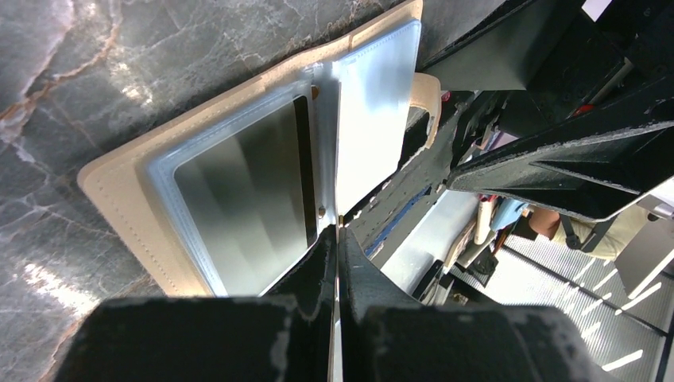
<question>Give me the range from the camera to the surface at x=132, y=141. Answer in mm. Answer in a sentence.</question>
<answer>The z-distance from the camera to the surface at x=132, y=141 is 91 mm.</answer>
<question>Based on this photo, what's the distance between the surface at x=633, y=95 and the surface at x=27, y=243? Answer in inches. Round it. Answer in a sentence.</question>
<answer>Measured point to point, the surface at x=633, y=95 and the surface at x=27, y=243 are 8 in apart.</answer>
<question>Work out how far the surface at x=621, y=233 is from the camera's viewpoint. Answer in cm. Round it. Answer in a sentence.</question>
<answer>In this image, the depth of the surface at x=621, y=233 is roughly 100 cm.</answer>
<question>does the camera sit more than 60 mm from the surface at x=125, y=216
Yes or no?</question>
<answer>yes</answer>
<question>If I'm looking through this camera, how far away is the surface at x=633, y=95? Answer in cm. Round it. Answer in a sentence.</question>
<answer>From the lens, the surface at x=633, y=95 is about 13 cm away.</answer>
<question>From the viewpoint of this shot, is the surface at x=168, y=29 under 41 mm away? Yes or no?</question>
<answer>no</answer>
